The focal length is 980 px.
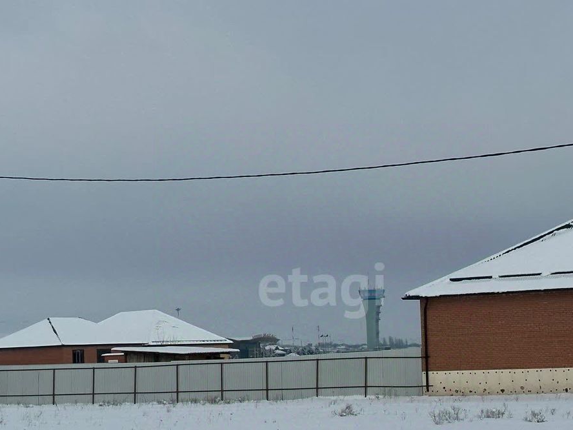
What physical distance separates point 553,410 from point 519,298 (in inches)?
483

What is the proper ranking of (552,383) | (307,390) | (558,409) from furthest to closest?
(307,390) > (552,383) > (558,409)

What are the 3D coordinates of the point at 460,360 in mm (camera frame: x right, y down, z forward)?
(7128, 5967, 39763)

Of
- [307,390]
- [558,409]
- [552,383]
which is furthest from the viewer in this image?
[307,390]

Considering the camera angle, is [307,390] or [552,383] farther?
[307,390]

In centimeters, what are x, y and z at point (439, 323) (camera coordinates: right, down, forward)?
(637, 452, 4035)

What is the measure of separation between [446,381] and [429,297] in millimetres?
3482

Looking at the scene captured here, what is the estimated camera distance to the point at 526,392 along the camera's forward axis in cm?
3811

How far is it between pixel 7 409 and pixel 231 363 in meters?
11.4

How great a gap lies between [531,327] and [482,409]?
1106 cm

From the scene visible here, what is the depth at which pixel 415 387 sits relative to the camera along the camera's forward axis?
138 feet

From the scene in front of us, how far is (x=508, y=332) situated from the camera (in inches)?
1522

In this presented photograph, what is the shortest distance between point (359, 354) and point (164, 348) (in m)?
15.0

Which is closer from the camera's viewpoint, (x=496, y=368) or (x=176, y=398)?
(x=496, y=368)

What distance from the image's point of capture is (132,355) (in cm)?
6108

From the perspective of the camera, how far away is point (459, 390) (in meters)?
39.6

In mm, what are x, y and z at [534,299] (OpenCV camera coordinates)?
(9820, 3335, 38287)

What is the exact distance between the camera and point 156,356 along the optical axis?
59332 millimetres

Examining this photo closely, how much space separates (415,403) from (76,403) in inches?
816

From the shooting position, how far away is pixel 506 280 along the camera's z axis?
39.3 metres

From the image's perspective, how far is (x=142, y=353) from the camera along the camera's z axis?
60.2 metres

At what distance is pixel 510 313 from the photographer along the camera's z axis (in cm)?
3873

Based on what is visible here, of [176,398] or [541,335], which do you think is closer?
[541,335]
